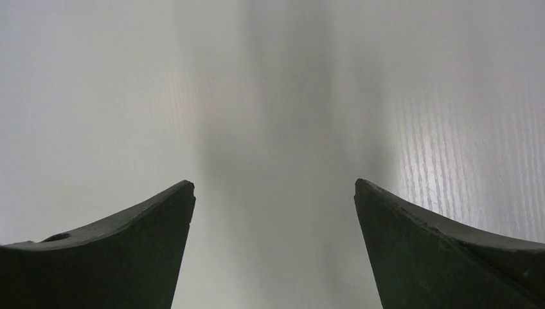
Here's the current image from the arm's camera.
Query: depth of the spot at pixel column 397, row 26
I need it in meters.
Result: Depth: 0.192 meters.
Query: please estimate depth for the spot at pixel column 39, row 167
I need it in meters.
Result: Roughly 0.317 meters from the viewpoint.
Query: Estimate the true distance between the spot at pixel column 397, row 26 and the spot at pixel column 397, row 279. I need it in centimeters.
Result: roughly 16.9 centimeters
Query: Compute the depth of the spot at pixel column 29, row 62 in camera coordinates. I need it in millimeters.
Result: About 315 millimeters from the camera.
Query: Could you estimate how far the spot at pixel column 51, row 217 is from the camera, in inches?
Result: 12.4 inches.
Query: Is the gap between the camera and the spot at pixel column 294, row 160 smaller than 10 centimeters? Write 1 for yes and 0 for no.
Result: 0
